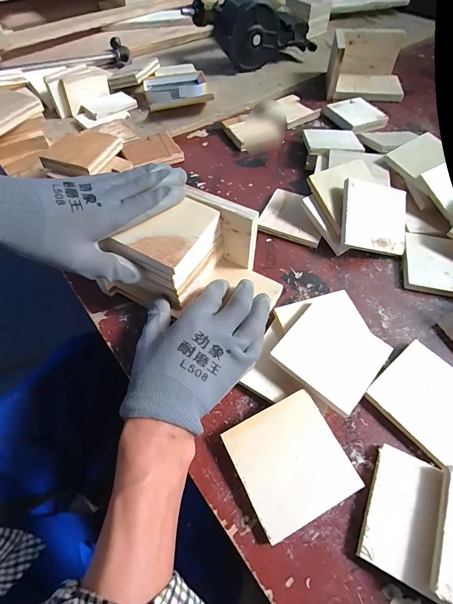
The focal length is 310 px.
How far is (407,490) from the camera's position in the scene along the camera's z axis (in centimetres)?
25.9

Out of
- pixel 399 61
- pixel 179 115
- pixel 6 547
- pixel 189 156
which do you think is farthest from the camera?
pixel 399 61

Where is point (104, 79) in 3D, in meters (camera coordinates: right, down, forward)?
(-0.243, -0.445, 0.612)

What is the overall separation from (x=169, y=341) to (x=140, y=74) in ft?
2.145

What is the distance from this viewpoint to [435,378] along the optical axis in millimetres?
311

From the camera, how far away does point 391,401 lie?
0.300m

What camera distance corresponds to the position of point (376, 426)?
0.297 meters

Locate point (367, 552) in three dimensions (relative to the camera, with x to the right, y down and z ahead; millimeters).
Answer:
(109, 194, 237)

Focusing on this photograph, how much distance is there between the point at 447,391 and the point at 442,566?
0.146 m

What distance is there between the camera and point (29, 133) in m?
0.493

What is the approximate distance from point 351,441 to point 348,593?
109mm

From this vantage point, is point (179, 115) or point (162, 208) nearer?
point (162, 208)

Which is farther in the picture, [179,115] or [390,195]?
[179,115]

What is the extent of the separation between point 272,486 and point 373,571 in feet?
0.313

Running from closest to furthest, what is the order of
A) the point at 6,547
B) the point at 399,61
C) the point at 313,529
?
the point at 313,529
the point at 6,547
the point at 399,61

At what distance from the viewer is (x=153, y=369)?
0.859 ft

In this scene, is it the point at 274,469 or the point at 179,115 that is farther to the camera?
the point at 179,115

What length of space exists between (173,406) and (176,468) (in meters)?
0.046

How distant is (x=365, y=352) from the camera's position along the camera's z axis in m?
0.311

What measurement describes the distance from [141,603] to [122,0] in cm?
123.7

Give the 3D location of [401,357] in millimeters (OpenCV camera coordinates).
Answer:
(184, 59, 323)

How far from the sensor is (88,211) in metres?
0.279

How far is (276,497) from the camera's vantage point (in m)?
0.256
